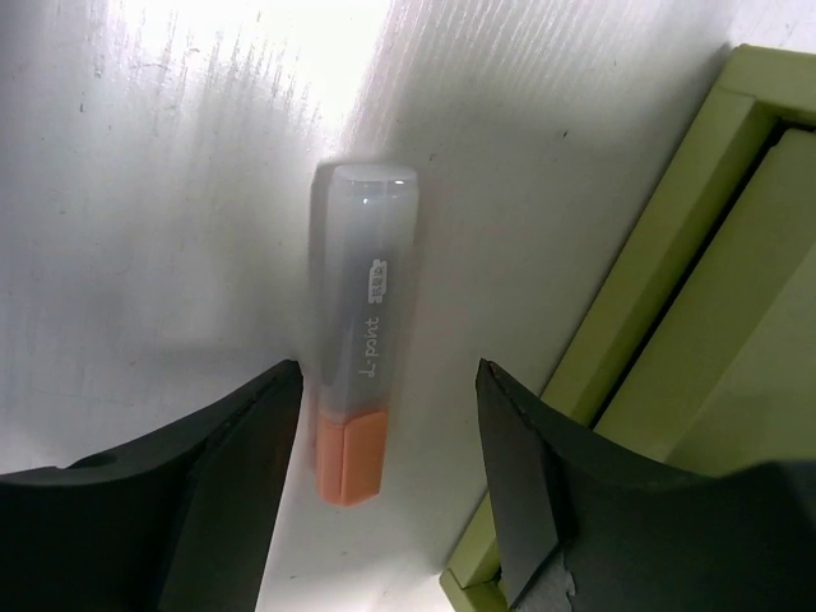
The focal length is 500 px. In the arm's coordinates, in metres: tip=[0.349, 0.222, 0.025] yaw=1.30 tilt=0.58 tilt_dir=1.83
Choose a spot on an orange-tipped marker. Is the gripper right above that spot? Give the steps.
Orange-tipped marker: pixel (360, 383)
Going straight down, the gripper lands at: (387, 368)
Error right in the picture ≈ -0.009 m
Error up in the picture ≈ -0.001 m
Picture right, in the arm's axes = (cos(yaw), sin(yaw)) = (cos(1.30), sin(1.30)) = (0.267, 0.964)
Picture up, in the arm's axes = (-sin(yaw), cos(yaw)) = (-0.964, 0.267)
Move = error right * picture right + error up * picture up = -0.009 * (0.267, 0.964) + (-0.001) * (-0.964, 0.267) = (-0.001, -0.009) m
New position = tip + move = (0.349, 0.222) + (-0.001, -0.009) = (0.348, 0.213) m
Length of the move = sqrt((-0.001)^2 + (-0.009)^2) = 0.009 m
Lined up (within 0.02 m)? 0.009 < 0.02, so yes
